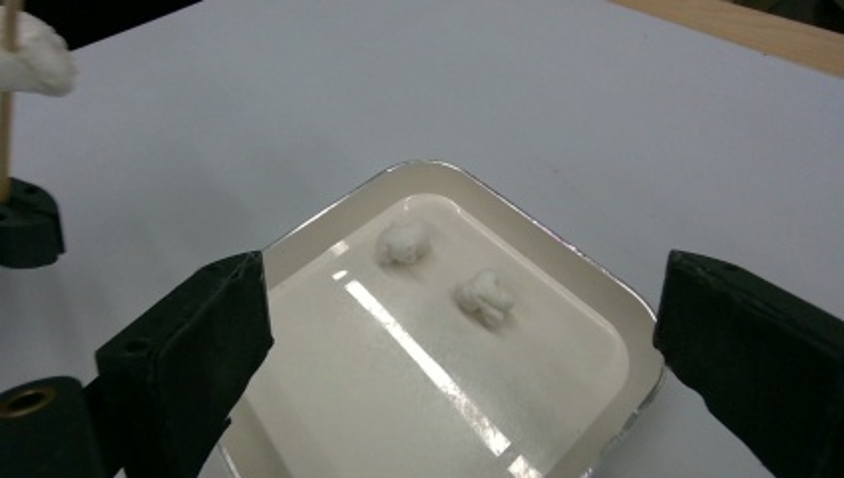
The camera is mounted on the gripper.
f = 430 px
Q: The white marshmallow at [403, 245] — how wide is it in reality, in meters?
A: About 0.023 meters.
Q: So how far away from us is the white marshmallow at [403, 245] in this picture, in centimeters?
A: Maybe 18.9 centimeters.
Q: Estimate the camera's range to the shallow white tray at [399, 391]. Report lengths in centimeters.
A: I'd say 16.8 centimeters.
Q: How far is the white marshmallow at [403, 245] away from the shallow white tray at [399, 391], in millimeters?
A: Best guess: 60 millimeters.
